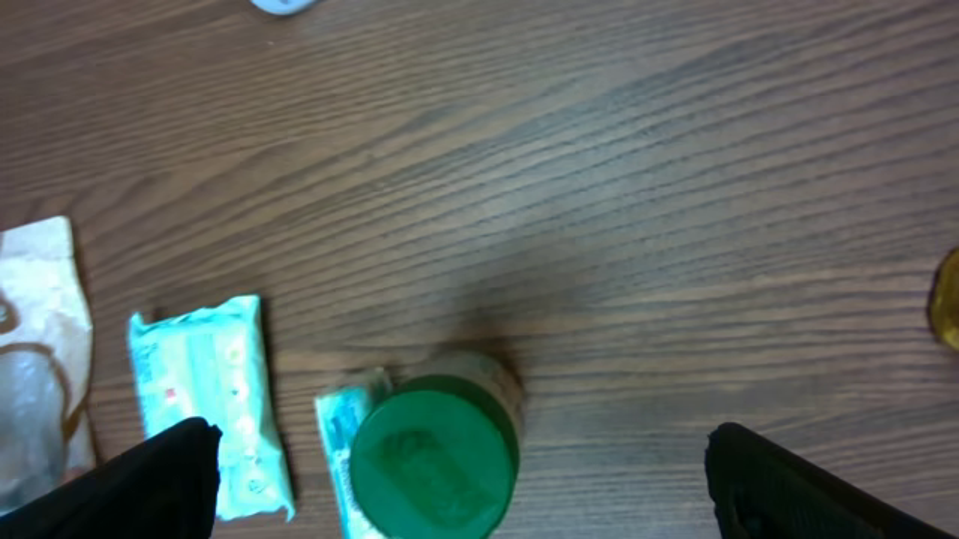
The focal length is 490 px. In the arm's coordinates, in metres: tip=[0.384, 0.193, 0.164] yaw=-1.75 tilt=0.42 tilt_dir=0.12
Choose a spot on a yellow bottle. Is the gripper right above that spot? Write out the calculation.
Yellow bottle: at (944, 304)
Spot straight below the gripper: (517, 323)
Gap right in the image ≈ 0.204 m
Gap up in the image ≈ 0.015 m
Image right, in the arm's axes = (cos(yaw), sin(yaw)) = (cos(-1.75), sin(-1.75)) = (-0.178, -0.984)
Image up, in the arm's axes = (-sin(yaw), cos(yaw)) = (0.984, -0.178)
Move = gap right × image right + gap up × image up = 0.204 × (-0.178, -0.984) + 0.015 × (0.984, -0.178) = (-0.022, -0.203) m
New position = tip + move = (0.384, 0.193) + (-0.022, -0.203) = (0.362, -0.010) m
Length of the move = √((-0.022)² + (-0.203)²) = 0.204 m
Lined up (within 0.02 m)? 0.204 ≥ 0.02, so no
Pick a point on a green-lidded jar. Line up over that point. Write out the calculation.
Green-lidded jar: at (435, 463)
Spot straight below the gripper: (517, 323)
Gap right in the image ≈ -0.027 m
Gap up in the image ≈ -0.042 m
Image right, in the arm's axes = (cos(yaw), sin(yaw)) = (cos(-1.75), sin(-1.75)) = (-0.178, -0.984)
Image up, in the arm's axes = (-sin(yaw), cos(yaw)) = (0.984, -0.178)
Move = gap right × image right + gap up × image up = -0.027 × (-0.178, -0.984) + (-0.042) × (0.984, -0.178) = (-0.037, 0.034) m
New position = tip + move = (0.384, 0.193) + (-0.037, 0.034) = (0.347, 0.227) m
Length of the move = √((-0.037)² + 0.034²) = 0.050 m
Already lined up (within 0.02 m)? 0.050 ≥ 0.02, so no
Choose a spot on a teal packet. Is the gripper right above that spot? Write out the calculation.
Teal packet: at (198, 357)
Spot straight below the gripper: (517, 323)
Gap right in the image ≈ -0.171 m
Gap up in the image ≈ -0.020 m
Image right, in the arm's axes = (cos(yaw), sin(yaw)) = (cos(-1.75), sin(-1.75)) = (-0.178, -0.984)
Image up, in the arm's axes = (-sin(yaw), cos(yaw)) = (0.984, -0.178)
Move = gap right × image right + gap up × image up = -0.171 × (-0.178, -0.984) + (-0.020) × (0.984, -0.178) = (0.011, 0.172) m
New position = tip + move = (0.384, 0.193) + (0.011, 0.172) = (0.395, 0.365) m
Length of the move = √(0.011² + 0.172²) = 0.172 m
Lined up (within 0.02 m)? 0.172 ≥ 0.02, so no
